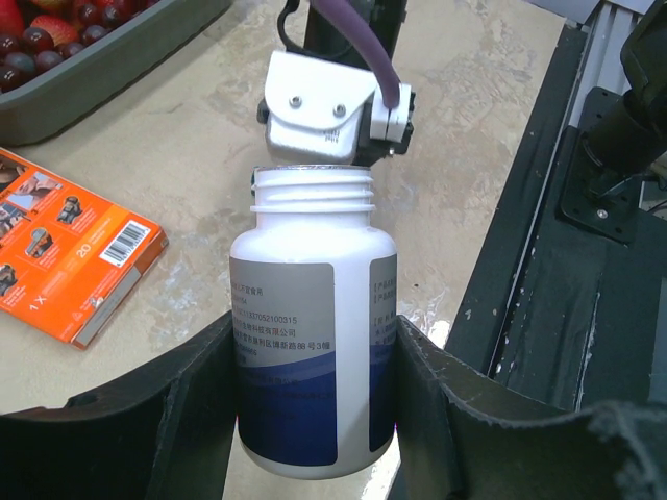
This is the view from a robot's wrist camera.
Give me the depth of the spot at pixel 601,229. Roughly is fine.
36 centimetres.
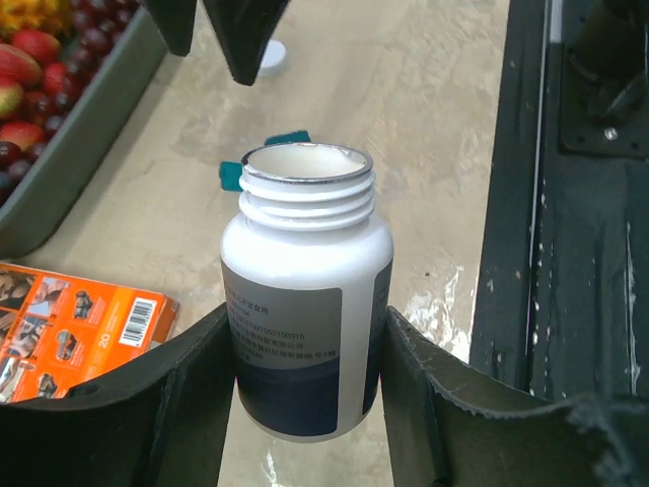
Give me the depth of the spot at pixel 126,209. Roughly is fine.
36 centimetres.
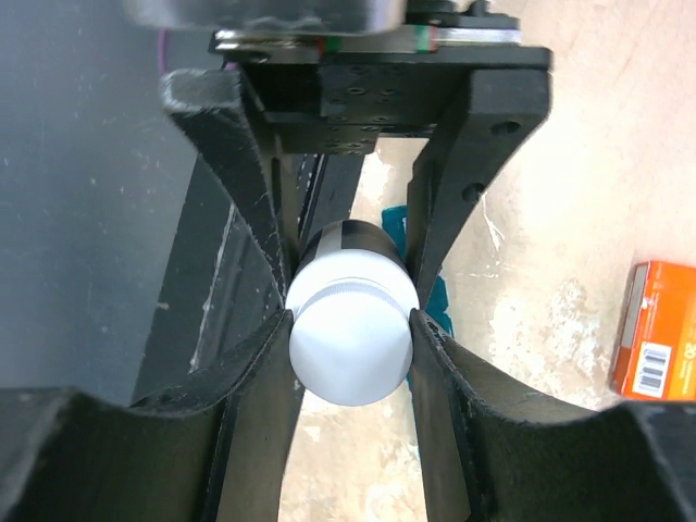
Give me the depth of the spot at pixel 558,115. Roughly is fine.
34 centimetres.
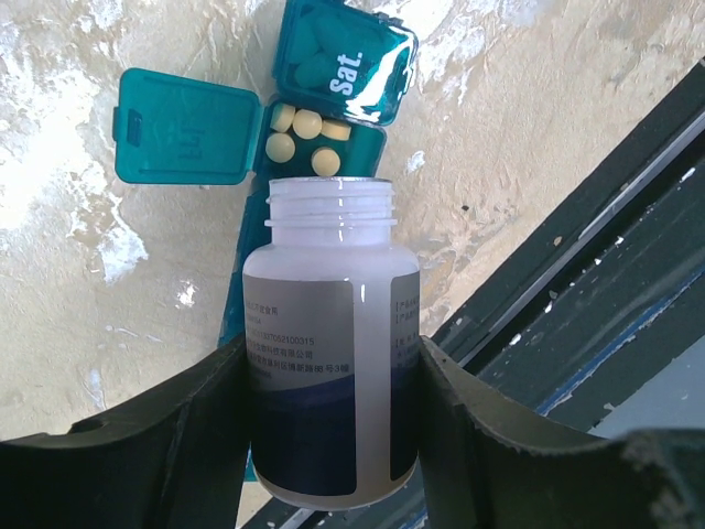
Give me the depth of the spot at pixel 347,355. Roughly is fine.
10 centimetres.
